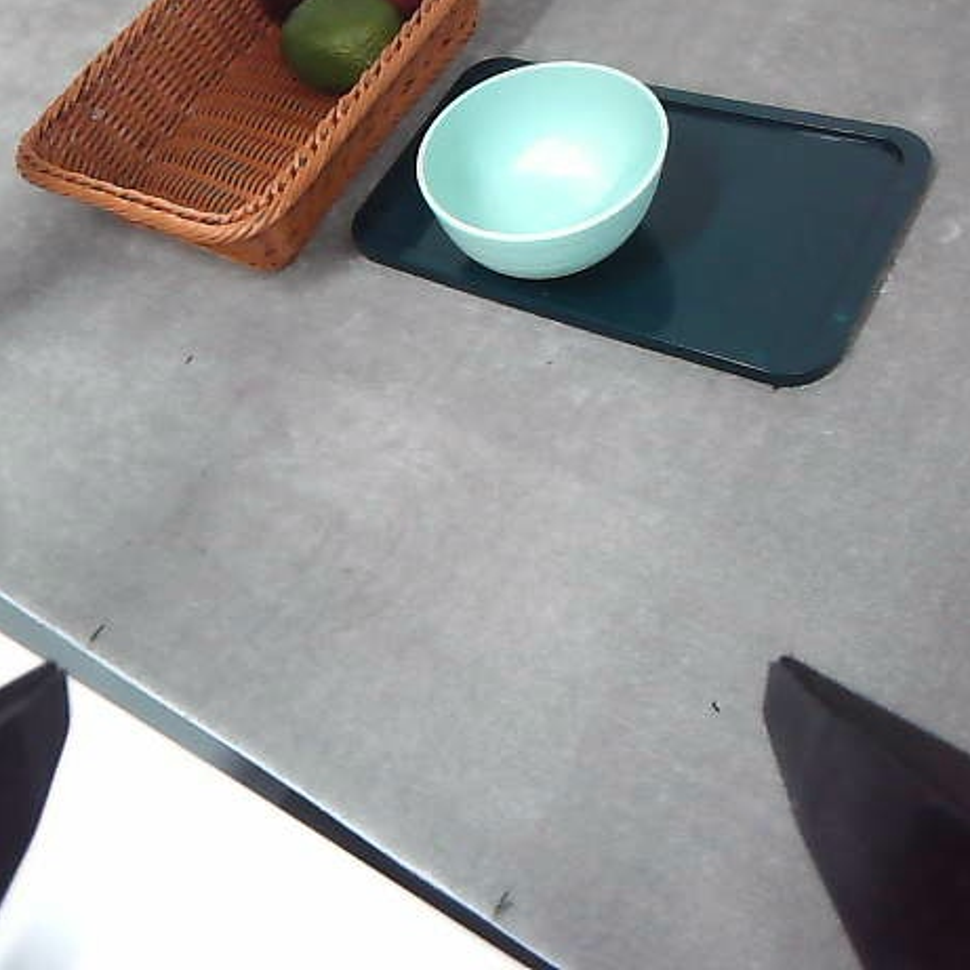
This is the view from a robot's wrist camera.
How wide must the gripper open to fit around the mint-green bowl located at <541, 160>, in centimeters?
12.1 cm
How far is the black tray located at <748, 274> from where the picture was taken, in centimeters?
45.6 cm
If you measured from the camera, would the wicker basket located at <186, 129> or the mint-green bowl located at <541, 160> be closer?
The mint-green bowl
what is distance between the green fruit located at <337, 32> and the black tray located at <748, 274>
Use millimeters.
270 mm
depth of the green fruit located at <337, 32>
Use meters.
0.543 m
